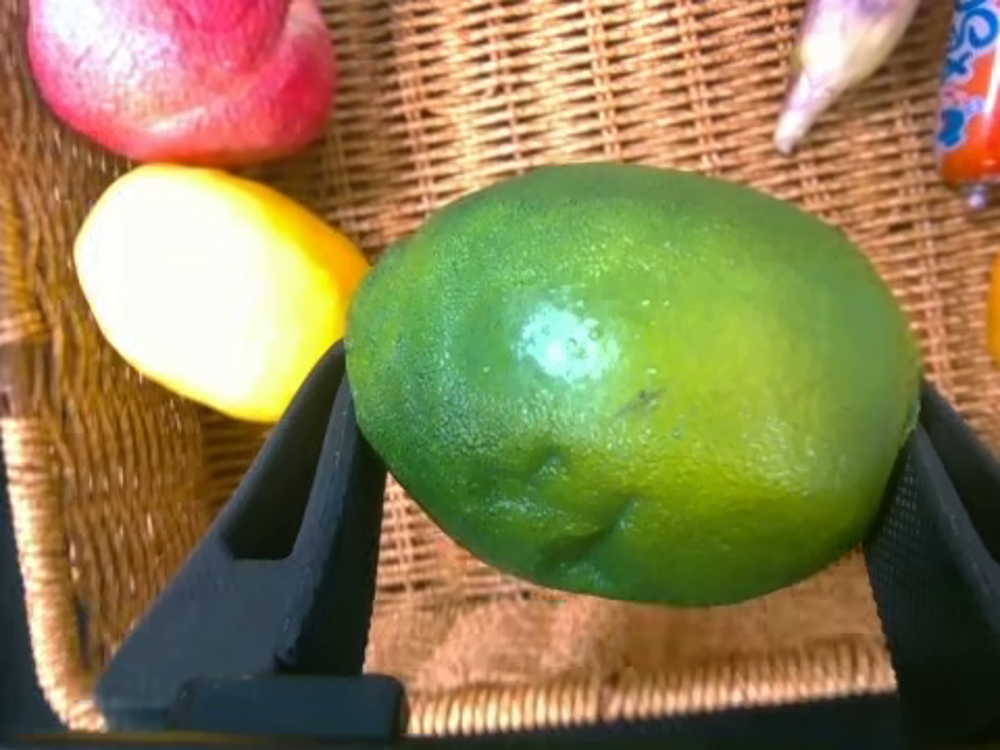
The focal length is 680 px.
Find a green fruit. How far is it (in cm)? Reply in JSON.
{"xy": [634, 351], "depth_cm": 7.8}
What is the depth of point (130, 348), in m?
0.166
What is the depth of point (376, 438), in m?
0.094
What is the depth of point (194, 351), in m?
0.163
